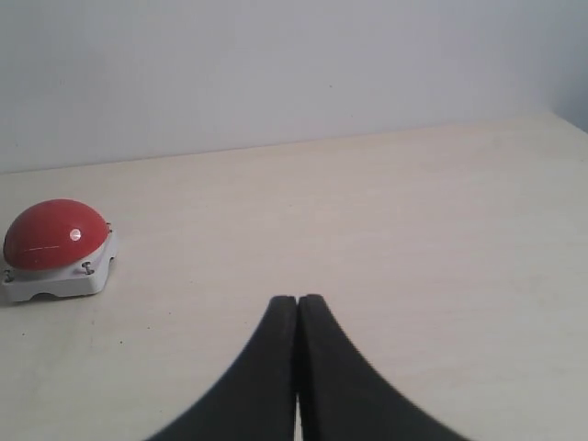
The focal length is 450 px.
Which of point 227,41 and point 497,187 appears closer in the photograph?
point 497,187

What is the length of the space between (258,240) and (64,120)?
35.8cm

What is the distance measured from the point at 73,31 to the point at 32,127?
0.155 meters

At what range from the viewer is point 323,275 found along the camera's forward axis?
0.421m

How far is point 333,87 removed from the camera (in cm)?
63.8

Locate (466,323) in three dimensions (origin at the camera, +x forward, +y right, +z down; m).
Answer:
(0.360, 0.137, 0.095)

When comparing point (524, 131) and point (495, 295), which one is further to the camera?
point (524, 131)

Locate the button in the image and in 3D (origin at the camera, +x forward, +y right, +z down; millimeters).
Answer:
[51, 233], at (410, -216, 27)

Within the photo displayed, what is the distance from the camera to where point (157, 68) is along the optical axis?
0.605 metres

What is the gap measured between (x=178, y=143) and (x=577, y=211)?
512 mm

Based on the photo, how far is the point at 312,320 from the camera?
100 millimetres

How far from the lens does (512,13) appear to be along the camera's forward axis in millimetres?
600

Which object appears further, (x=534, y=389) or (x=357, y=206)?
(x=357, y=206)

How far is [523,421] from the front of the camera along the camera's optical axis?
0.289 metres

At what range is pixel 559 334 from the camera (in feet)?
1.126

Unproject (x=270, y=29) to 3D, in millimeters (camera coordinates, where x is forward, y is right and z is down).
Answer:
(588, -28, -224)

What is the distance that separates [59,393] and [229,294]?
14.7 cm

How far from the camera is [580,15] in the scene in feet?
1.995
